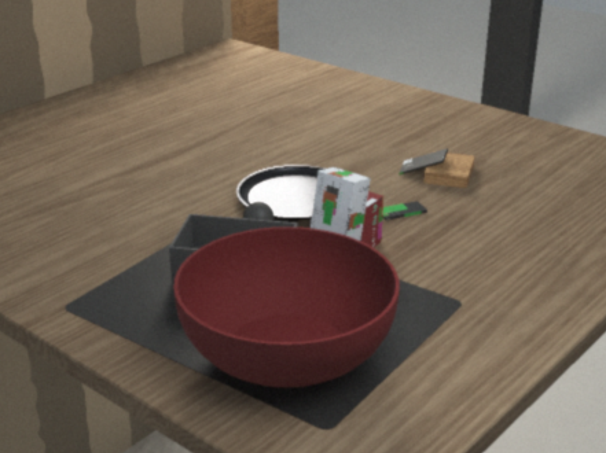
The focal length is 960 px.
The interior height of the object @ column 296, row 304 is 3.4 inches.
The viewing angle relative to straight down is 62 degrees.
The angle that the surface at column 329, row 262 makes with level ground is 72 degrees.
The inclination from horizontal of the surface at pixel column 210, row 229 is 90 degrees.
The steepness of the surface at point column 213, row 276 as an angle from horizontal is 71 degrees.
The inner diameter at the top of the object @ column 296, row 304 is 9.0 inches.
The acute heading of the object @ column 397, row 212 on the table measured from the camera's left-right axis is 22 degrees.
